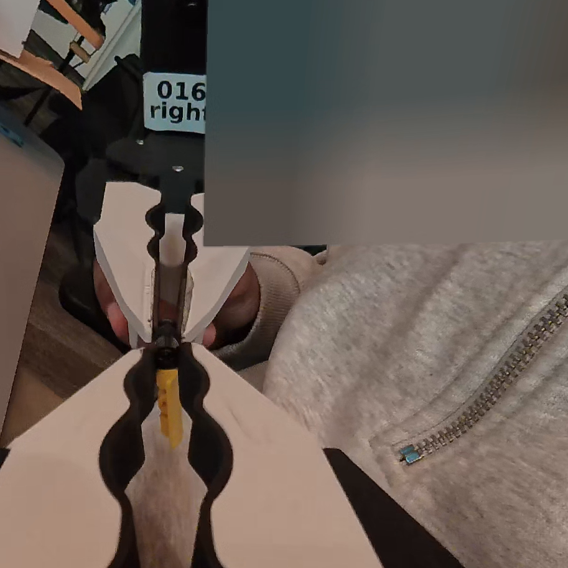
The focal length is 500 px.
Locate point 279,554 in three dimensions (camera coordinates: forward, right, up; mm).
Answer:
(69, -1, -40)

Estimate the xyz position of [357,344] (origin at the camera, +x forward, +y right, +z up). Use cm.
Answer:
(24.1, 3.0, -3.1)

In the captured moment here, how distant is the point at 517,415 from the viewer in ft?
0.557

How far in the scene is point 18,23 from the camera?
46.1 cm

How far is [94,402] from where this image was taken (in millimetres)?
98

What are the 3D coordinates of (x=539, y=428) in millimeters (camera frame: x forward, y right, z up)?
(162, 73, -46)

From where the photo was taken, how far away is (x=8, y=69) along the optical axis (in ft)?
9.442

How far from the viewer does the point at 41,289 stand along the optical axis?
160.9cm

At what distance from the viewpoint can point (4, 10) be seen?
44.8 centimetres

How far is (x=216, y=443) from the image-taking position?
95 millimetres

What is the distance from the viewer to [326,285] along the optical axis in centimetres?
28.0

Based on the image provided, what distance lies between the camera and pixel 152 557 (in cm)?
16.9
